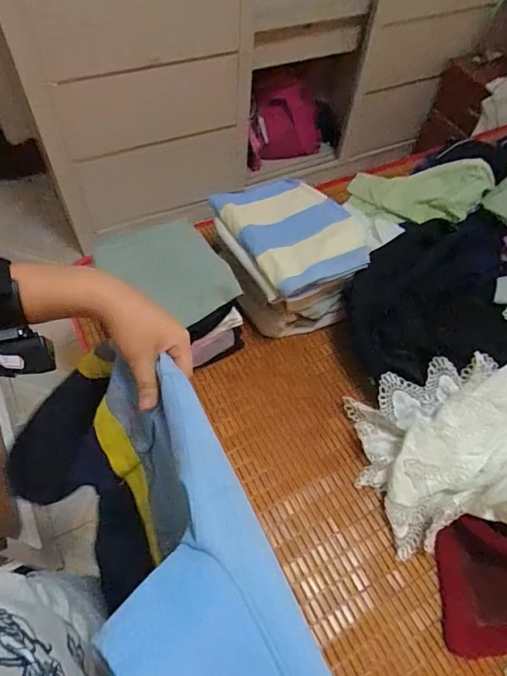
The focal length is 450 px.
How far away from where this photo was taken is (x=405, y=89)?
2083 mm

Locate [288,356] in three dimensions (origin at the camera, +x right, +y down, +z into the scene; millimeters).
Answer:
(82, 44, 1027)

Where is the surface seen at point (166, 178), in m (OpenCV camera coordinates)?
(-0.347, -0.637, 1.781)

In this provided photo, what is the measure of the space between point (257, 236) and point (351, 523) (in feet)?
2.032

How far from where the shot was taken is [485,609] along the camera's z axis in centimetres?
74.8

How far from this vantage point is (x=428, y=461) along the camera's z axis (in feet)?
2.701

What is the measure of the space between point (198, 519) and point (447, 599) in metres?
0.676

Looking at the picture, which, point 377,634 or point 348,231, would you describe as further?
point 348,231

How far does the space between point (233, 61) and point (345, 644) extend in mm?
1732

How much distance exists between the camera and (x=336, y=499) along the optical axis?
0.857 meters

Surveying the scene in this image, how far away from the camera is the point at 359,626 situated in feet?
2.467

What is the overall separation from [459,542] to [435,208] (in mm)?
870

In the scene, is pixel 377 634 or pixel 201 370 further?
pixel 201 370

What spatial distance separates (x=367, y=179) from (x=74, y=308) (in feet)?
4.040

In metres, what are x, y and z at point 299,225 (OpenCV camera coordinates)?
(0.102, -0.252, 0.998)

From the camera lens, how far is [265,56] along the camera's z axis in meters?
1.695

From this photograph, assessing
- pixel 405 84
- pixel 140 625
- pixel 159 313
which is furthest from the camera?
pixel 405 84

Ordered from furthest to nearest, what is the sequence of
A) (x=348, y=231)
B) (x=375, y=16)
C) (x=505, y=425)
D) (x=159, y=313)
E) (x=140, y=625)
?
(x=375, y=16)
(x=348, y=231)
(x=505, y=425)
(x=159, y=313)
(x=140, y=625)

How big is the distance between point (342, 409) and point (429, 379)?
0.614 ft

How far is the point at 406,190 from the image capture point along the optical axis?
1313mm

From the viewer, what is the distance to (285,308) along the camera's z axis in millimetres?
991

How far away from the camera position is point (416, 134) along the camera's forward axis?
87.80 inches

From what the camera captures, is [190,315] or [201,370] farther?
[201,370]
